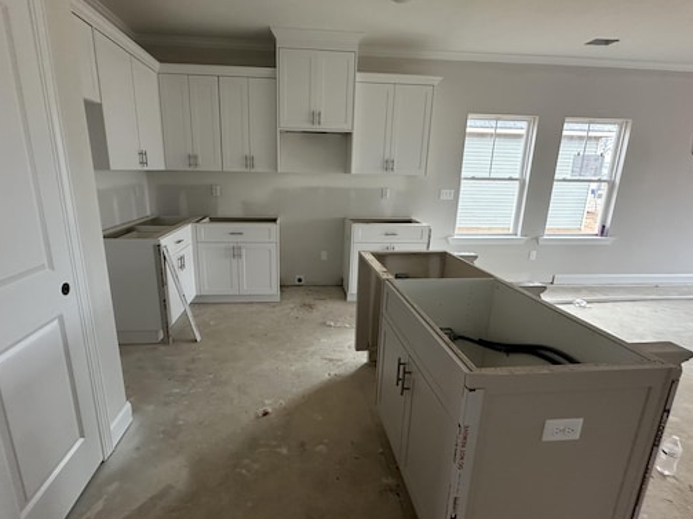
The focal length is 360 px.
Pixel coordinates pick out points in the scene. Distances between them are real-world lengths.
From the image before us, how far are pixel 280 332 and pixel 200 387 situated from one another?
0.95 metres

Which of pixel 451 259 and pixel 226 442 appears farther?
pixel 451 259

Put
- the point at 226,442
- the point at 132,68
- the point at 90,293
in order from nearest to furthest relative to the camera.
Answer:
the point at 90,293, the point at 226,442, the point at 132,68

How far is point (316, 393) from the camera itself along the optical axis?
7.83 feet

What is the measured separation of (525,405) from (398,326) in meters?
0.65

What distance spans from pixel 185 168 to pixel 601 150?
16.5 feet

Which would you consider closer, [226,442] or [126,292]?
[226,442]

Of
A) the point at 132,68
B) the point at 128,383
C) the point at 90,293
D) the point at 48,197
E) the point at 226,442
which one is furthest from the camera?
the point at 132,68

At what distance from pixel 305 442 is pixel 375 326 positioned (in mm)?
970

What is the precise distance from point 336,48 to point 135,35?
2058mm

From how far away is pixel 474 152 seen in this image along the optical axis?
450 cm

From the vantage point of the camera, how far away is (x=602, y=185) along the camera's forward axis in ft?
16.0

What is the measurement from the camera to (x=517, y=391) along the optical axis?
104 cm

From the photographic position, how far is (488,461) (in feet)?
3.60

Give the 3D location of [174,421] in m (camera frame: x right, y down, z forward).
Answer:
(-1.02, 0.95, 2.05)

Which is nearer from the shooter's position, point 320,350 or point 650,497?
point 650,497

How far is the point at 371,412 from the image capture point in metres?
2.23

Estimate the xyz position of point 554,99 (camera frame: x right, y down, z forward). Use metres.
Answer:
(2.42, -1.87, 4.44)

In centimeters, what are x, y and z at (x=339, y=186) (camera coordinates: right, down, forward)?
(-10, -87, 432)

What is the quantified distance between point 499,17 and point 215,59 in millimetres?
2775

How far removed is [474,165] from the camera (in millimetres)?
4542

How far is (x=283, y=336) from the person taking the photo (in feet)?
10.3

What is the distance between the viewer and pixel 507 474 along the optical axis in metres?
1.13
